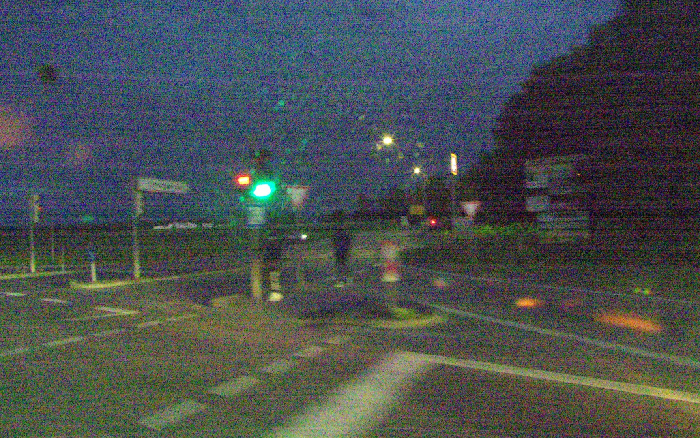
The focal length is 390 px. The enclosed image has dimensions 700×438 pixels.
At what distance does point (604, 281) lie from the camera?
37.1 feet

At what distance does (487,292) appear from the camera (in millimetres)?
10389

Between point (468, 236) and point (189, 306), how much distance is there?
20722 millimetres

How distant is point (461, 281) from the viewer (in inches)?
497

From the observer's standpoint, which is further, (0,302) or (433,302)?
(0,302)

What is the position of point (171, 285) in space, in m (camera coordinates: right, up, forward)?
(-6.02, -2.15, 12.90)

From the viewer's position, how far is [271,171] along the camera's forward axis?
9.23 meters

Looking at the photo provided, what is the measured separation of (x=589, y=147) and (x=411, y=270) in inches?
565

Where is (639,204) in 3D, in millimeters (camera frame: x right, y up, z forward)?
(15612, 735, 21270)

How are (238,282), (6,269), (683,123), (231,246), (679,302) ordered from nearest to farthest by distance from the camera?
(679,302)
(238,282)
(683,123)
(6,269)
(231,246)

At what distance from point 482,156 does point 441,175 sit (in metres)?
27.1

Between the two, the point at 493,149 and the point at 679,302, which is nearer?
the point at 679,302

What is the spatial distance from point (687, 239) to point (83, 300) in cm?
2174

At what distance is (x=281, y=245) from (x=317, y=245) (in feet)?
98.2

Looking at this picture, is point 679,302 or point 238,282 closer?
point 679,302

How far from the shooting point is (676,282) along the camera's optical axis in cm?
1046

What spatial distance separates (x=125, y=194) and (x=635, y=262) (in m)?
20.2

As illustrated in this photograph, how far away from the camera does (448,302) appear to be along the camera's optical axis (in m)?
8.72

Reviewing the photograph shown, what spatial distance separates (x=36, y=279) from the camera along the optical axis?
51.0ft

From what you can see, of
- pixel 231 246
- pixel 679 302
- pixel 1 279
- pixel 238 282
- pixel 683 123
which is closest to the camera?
pixel 679 302

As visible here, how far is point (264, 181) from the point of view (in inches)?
369

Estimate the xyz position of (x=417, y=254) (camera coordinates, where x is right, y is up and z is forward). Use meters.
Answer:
(4.06, -2.07, 23.35)

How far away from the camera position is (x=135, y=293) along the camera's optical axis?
11.3 meters
